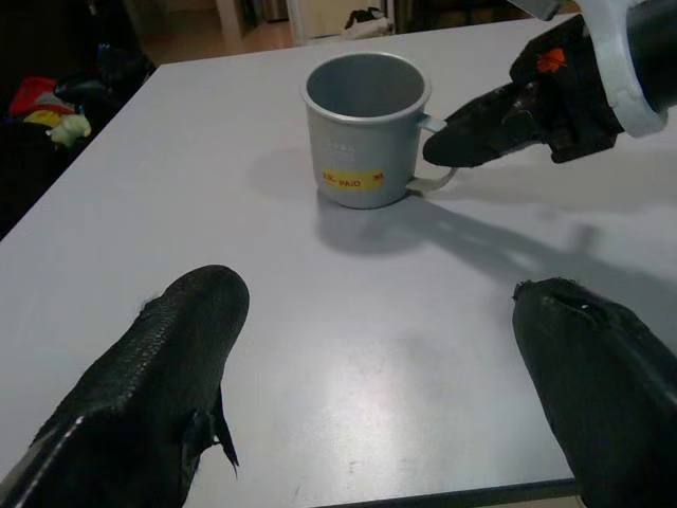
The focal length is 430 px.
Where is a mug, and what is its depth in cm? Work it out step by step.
Position in the image: (365, 100)
Opposite edges: (360, 52), (391, 203)
Apparent size = sqrt((391 - 360)**2 + (203 - 52)**2) = 154 px
Actual size ~ 11.2 cm
Distance = focal length * actual size / apparent size = 430 * 11.2 / 154 = 31.3 cm
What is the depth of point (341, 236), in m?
0.317
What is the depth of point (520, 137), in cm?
21.6
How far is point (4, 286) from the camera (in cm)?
30.4
